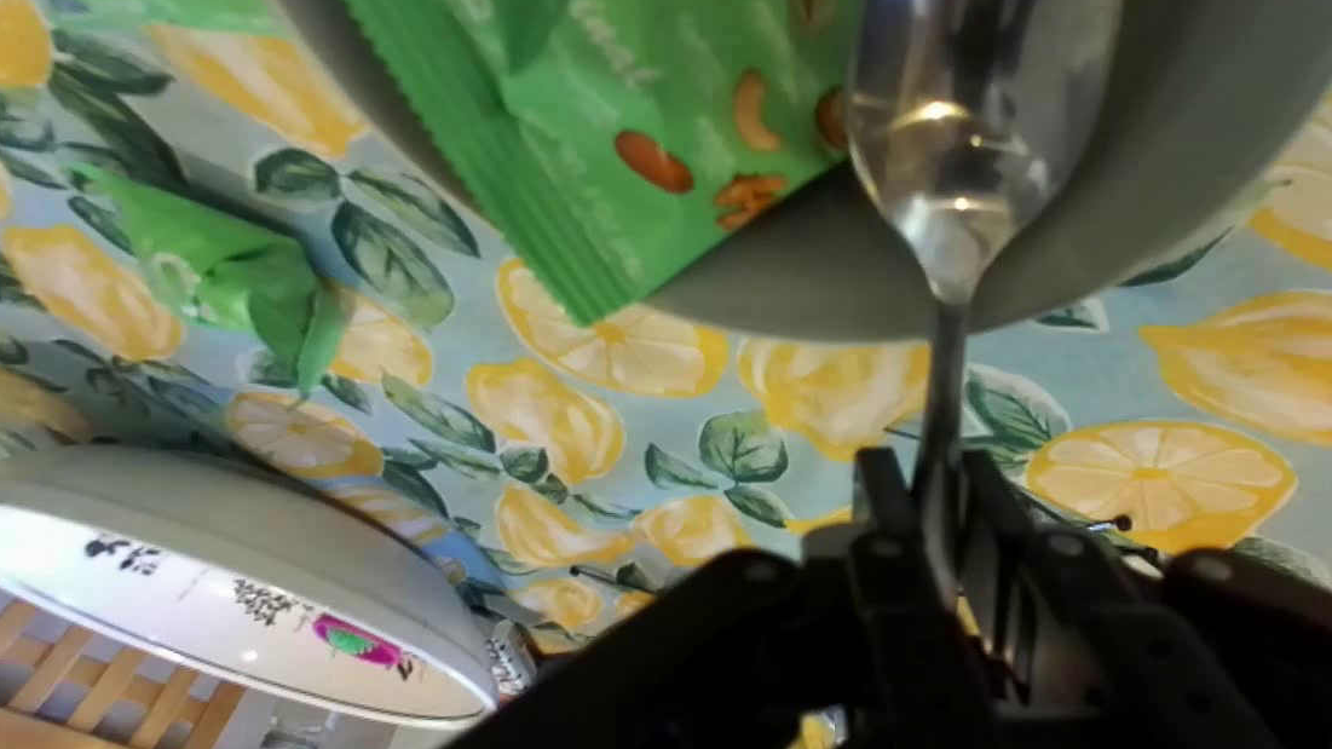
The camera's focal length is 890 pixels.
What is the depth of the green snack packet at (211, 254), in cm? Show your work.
Real size ≈ 3.7 cm
Edges: (175, 312), (235, 217)
Apparent size = sqrt((235 - 175)^2 + (312 - 217)^2) = 112 px
Depth = focal length * real size / apparent size = 890 * 3.7 / 112 = 29.4 cm
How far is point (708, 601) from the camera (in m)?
0.11
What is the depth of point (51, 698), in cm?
94.1
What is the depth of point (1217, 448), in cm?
27.7
